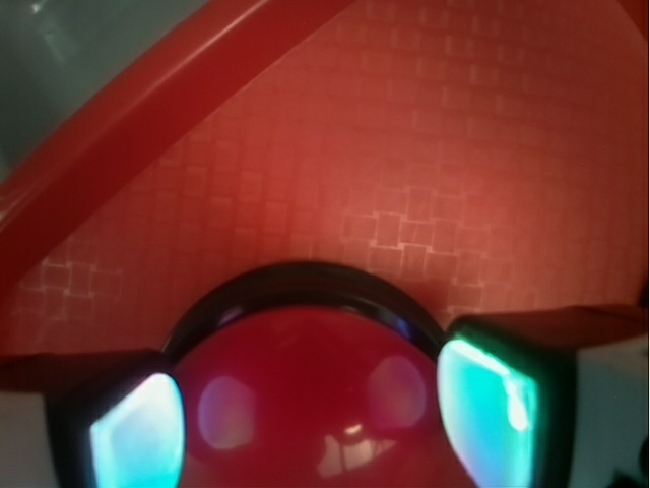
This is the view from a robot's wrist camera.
Depth of the spot at (x=297, y=76) from the viewer in inches?
3.7

From this vantage point, how far off is the spot at (x=524, y=136) in inches?
3.7

Let me know the depth of the spot at (x=481, y=22). [inches]
3.7

i need the depth for the spot at (x=40, y=218)
[inches]
3.3

Check: the spot at (x=298, y=34) nearer than 8 in to camera? (yes/no)
Yes.

What's the z-distance of the spot at (x=608, y=232) from the camera in inches?
3.7

Not the pixel distance, the real one: how far is the spot at (x=524, y=136) from the spot at (x=40, y=218) in inches?
5.4

Say how far the spot at (x=297, y=76) is from the spot at (x=517, y=128). [inches]
2.6

